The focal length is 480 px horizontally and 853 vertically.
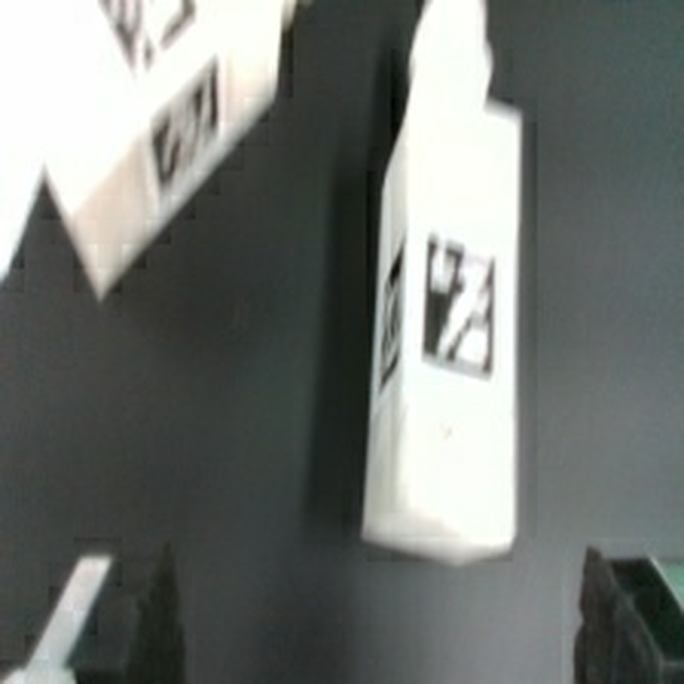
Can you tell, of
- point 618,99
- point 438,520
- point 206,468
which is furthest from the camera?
point 618,99

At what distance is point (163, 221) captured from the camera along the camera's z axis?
0.445ft

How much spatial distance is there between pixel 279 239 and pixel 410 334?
0.158 feet

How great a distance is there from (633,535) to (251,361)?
0.125 meters

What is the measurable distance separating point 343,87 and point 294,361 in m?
0.054

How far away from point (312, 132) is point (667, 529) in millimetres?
136

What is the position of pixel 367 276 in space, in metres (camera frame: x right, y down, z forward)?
(0.006, -0.010, 0.148)

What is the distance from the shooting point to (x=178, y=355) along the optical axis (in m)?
0.133

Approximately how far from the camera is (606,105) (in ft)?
0.584

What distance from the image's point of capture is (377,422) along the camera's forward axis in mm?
134

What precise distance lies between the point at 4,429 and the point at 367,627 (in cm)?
9.8

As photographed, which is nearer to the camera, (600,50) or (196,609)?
(196,609)

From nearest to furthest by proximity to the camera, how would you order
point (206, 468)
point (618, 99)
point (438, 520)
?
point (438, 520)
point (206, 468)
point (618, 99)

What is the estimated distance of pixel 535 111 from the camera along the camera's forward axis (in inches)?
6.71

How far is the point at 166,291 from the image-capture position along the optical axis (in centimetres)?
13.5

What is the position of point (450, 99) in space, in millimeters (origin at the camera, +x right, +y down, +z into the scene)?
(27, -35, 128)

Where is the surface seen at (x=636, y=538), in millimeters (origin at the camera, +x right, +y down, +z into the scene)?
(93, 37, 155)

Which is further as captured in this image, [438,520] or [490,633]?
[490,633]

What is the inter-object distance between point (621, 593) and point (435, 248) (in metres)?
0.061

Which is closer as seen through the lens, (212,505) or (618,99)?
(212,505)

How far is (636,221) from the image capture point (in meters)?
0.174

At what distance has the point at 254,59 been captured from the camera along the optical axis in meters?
0.133

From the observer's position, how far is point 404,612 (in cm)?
13.6
